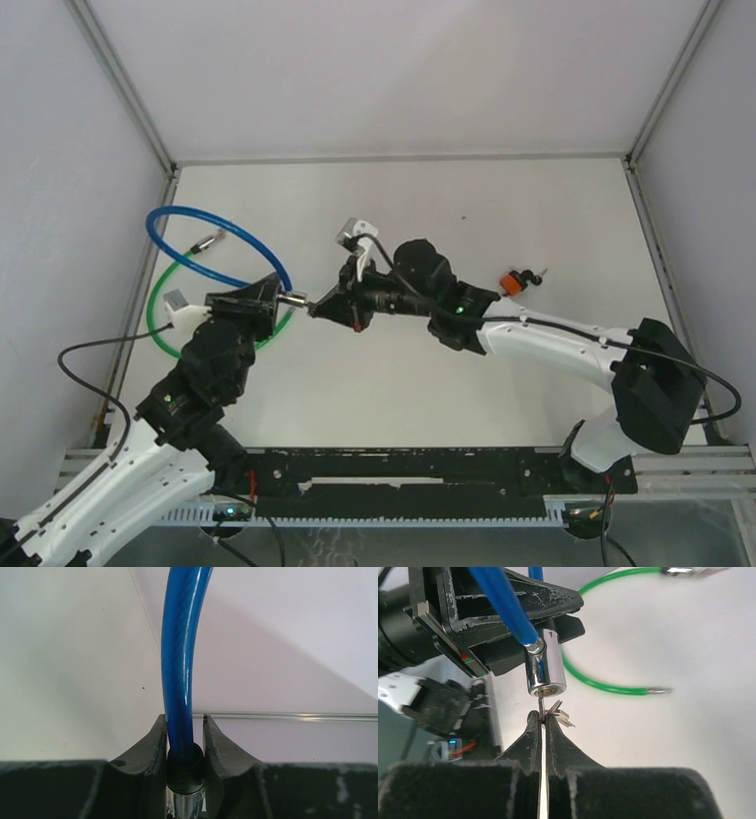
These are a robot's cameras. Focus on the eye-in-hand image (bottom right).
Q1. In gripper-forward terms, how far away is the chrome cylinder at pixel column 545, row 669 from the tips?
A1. 16mm

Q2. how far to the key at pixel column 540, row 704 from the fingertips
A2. 12mm

